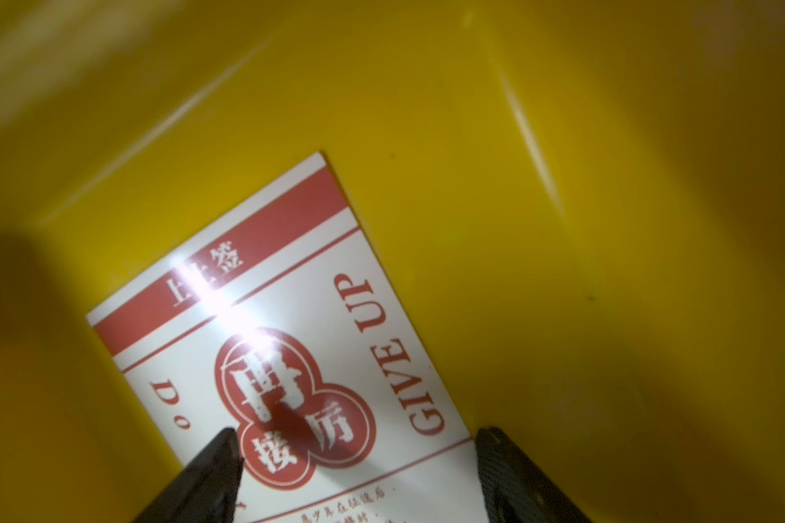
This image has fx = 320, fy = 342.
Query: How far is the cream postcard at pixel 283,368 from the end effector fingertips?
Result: The fingertips are 3.3 centimeters from the cream postcard at pixel 283,368.
